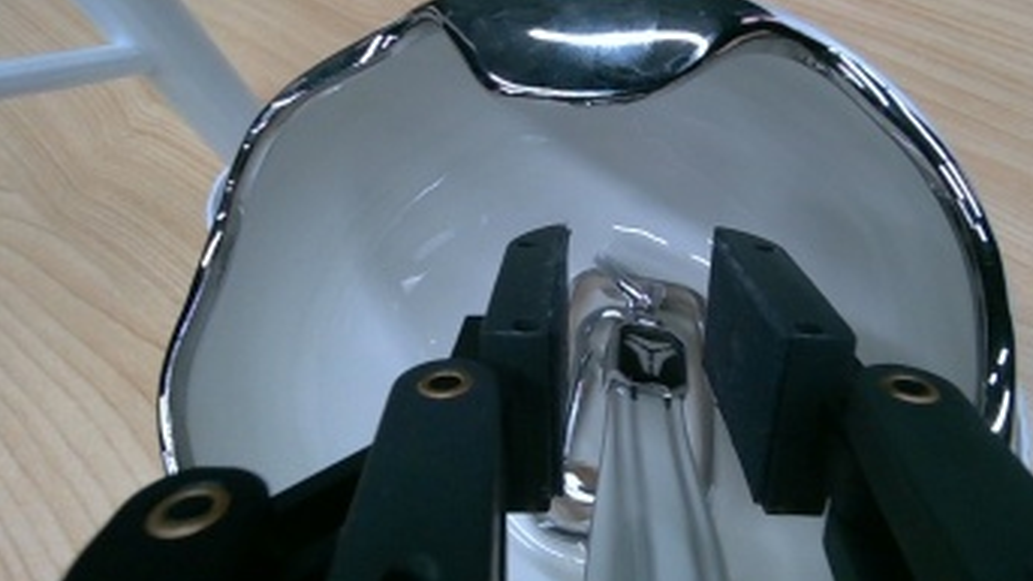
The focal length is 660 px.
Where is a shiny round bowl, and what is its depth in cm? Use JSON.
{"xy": [597, 100], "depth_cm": 8.8}
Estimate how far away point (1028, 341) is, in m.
0.179
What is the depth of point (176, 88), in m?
0.169
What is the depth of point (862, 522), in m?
0.069
